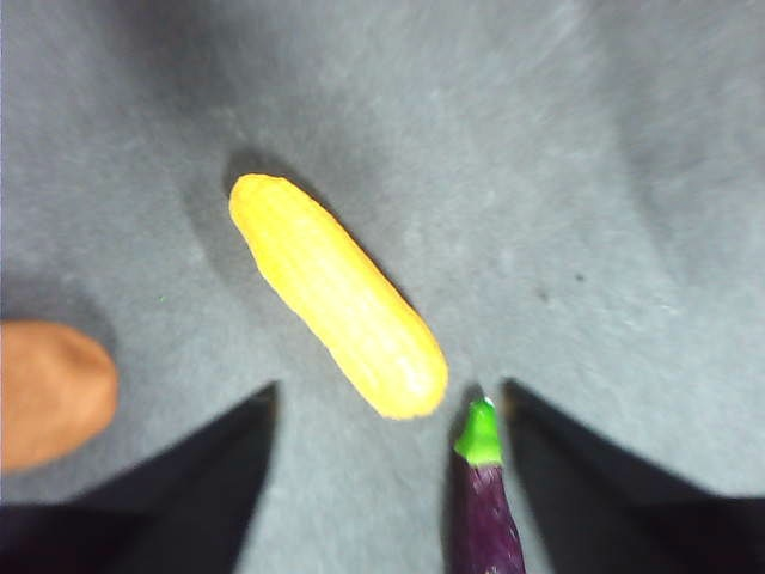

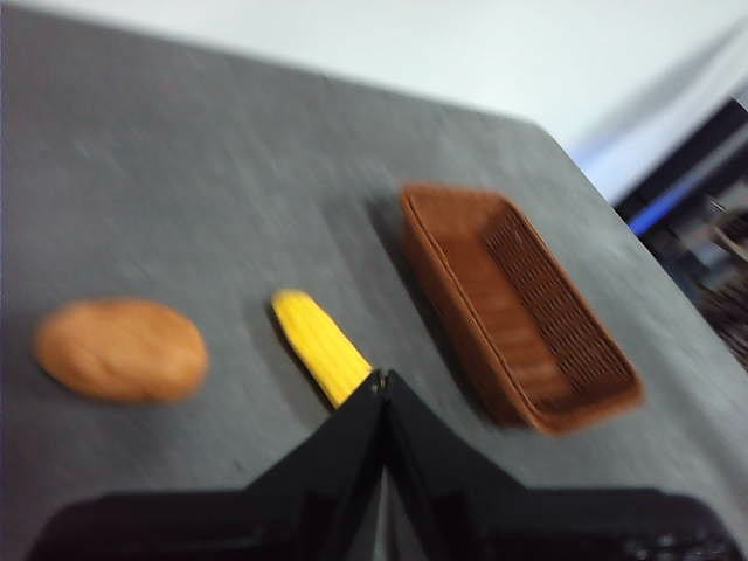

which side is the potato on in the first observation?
left

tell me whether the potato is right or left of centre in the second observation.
left

